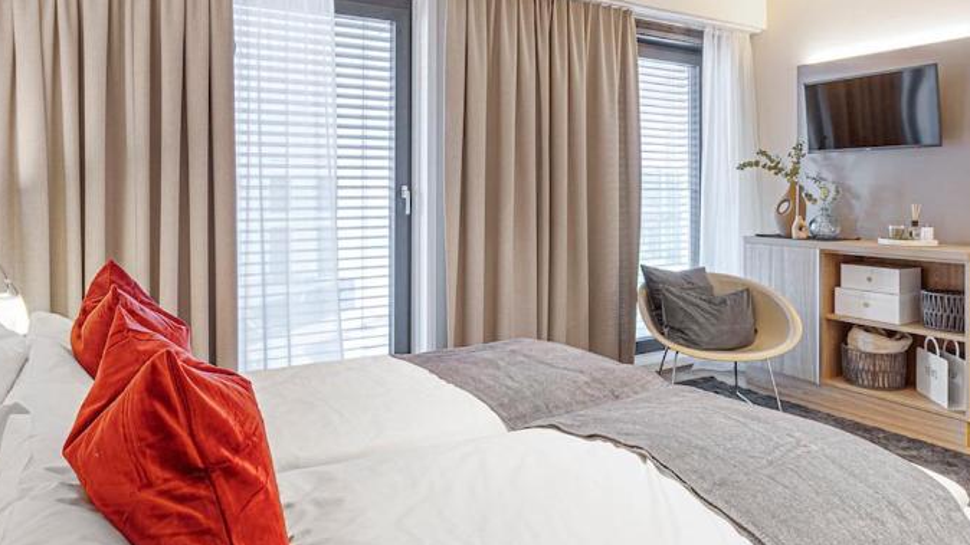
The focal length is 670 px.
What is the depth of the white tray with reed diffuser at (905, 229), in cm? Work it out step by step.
Endpoints: (877, 240), (938, 240)
Physical size ≈ 33.5 cm
Size in the image = 938 - 877 = 61 px
Depth = focal length · physical size / size in the image = 670 · 33.5 / 61 = 368.0 cm
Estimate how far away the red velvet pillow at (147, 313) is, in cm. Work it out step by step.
Endpoints: (99, 270), (190, 350)
Physical size ≈ 27.3 cm
Size in the image = √((190 - 99)² + (350 - 270)²) = 121 px
Depth = focal length · physical size / size in the image = 670 · 27.3 / 121 = 151.2 cm
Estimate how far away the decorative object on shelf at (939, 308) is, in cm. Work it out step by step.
Endpoints: (920, 311), (965, 311)
Physical size ≈ 22.3 cm
Size in the image = 965 - 920 = 45 px
Depth = focal length · physical size / size in the image = 670 · 22.3 / 45 = 332.0 cm
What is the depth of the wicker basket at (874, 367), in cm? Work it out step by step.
Endpoints: (841, 364), (907, 373)
Physical size ≈ 36.2 cm
Size in the image = √((907 - 841)² + (373 - 364)²) = 67 px
Depth = focal length · physical size / size in the image = 670 · 36.2 / 67 = 362.0 cm
